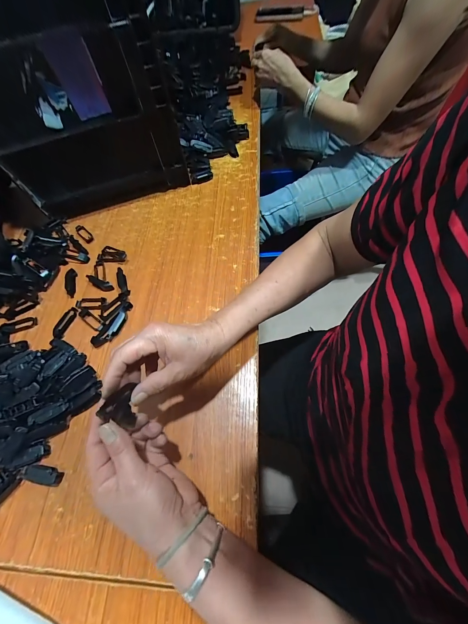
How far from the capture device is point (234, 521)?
0.299 m

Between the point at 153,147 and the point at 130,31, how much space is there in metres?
0.151

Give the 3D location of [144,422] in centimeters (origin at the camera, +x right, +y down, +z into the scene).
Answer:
(-9.7, 12.1, 28.1)

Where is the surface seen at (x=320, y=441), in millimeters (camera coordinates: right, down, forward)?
(121, 181, 363)

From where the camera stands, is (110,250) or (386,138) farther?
(386,138)

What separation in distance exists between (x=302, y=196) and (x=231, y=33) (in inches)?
22.96

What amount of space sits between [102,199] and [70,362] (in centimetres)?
34.5

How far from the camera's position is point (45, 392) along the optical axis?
0.353 metres

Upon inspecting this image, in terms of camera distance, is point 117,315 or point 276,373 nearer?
point 117,315

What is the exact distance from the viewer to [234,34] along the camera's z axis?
0.798m

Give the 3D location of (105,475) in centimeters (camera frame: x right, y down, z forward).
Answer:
(-12.1, 15.4, 24.4)

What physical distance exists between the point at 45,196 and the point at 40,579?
0.575 m

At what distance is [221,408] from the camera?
13.95 inches

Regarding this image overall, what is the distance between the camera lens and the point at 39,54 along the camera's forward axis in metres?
0.346

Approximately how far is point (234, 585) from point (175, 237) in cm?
48.2

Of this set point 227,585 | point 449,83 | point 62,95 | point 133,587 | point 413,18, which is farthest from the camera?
point 449,83

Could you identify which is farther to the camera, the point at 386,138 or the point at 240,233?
the point at 386,138

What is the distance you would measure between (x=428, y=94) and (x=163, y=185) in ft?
1.953

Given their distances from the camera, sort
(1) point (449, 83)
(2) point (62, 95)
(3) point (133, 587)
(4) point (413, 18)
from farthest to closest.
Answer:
1. (1) point (449, 83)
2. (4) point (413, 18)
3. (2) point (62, 95)
4. (3) point (133, 587)

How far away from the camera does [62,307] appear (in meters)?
0.452

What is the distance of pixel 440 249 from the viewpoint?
208 mm

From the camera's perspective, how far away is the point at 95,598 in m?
0.278

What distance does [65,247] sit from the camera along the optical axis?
498 mm
